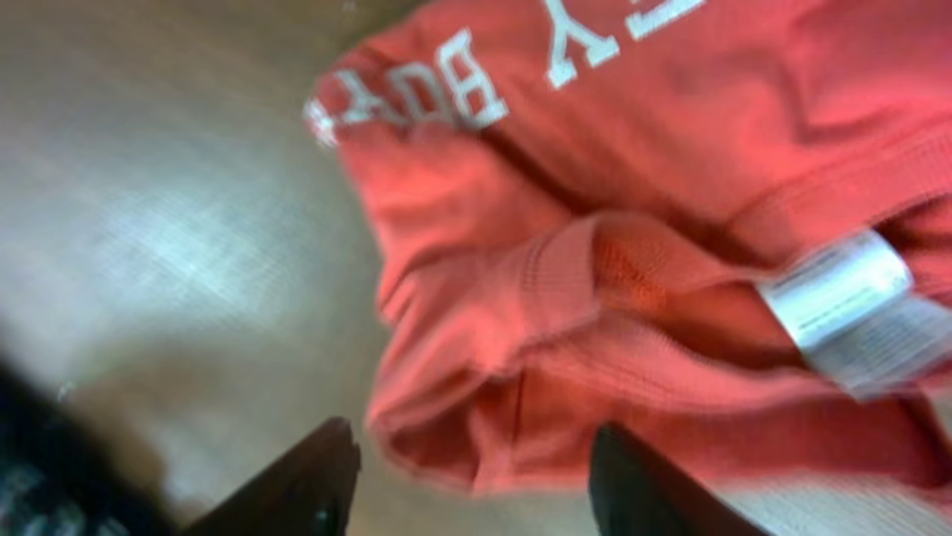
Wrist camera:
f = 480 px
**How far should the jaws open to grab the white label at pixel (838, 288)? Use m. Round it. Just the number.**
0.02

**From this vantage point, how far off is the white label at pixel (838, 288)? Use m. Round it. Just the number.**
0.14

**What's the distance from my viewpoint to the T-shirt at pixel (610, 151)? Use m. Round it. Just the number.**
0.15

